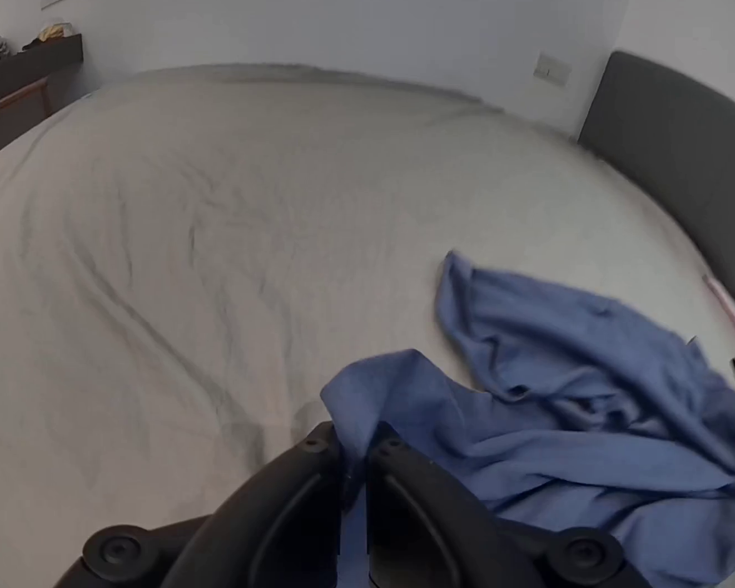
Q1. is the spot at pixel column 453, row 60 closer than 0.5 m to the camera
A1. No.

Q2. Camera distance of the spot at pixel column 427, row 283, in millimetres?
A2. 279

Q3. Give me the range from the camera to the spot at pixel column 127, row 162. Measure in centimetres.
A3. 33.8

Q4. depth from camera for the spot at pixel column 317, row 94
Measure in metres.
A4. 0.683

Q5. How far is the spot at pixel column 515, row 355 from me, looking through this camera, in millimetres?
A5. 219

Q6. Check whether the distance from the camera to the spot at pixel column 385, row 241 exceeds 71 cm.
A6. No.

